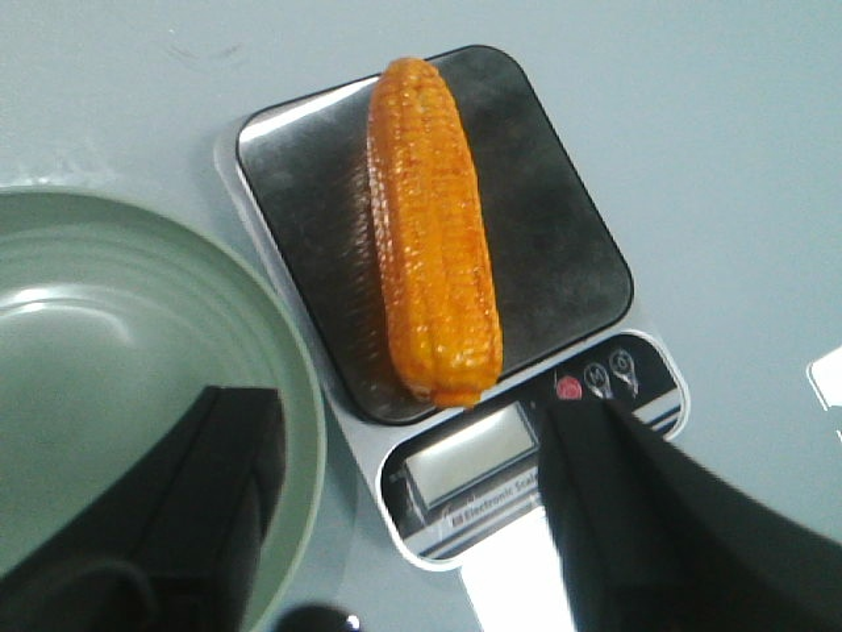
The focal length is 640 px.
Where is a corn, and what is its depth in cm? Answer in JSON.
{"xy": [442, 321], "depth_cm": 21.6}
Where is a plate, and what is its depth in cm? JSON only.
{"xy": [129, 312], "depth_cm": 25.8}
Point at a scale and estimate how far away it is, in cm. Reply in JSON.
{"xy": [449, 474], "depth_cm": 25.6}
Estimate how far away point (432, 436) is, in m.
0.258
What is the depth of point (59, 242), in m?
0.255
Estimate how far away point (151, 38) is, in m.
0.298
